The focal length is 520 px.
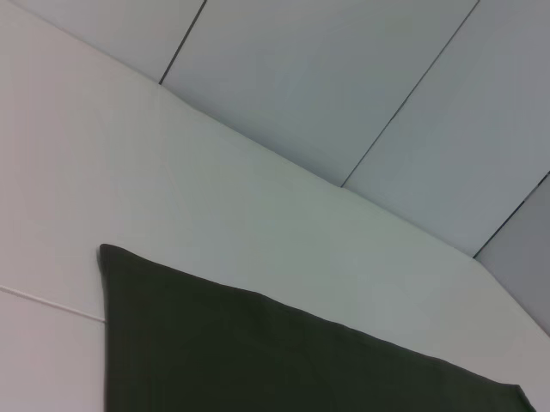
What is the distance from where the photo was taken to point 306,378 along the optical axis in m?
0.39

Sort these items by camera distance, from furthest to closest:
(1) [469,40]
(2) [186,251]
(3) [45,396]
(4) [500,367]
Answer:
(1) [469,40], (4) [500,367], (2) [186,251], (3) [45,396]

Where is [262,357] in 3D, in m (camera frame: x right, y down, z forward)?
(-0.005, 0.107, 0.381)

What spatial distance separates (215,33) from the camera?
81.2 cm

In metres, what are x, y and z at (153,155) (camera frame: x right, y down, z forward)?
(-0.129, -0.060, 0.587)

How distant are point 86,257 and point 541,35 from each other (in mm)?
885

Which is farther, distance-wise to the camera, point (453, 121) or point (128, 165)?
point (453, 121)

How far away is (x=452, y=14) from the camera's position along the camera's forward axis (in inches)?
34.36

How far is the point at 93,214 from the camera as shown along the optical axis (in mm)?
415

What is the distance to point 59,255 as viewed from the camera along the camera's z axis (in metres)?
0.35

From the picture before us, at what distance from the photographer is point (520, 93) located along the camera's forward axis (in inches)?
38.30

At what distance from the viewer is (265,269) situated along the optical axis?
510 mm

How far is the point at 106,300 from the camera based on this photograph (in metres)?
0.34

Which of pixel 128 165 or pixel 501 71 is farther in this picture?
pixel 501 71

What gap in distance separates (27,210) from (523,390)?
23.79 inches

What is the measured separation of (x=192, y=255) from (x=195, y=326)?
97mm

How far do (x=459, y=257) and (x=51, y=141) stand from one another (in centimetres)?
85.1

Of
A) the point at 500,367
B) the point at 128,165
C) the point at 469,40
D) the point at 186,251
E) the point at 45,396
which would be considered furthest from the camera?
the point at 469,40

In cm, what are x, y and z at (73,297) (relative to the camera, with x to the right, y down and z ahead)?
(-12.0, 5.4, 32.3)

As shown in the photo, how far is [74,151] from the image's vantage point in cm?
48.6

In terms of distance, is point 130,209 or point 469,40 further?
point 469,40

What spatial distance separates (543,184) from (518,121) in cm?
16.3

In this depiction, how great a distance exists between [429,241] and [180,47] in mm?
600
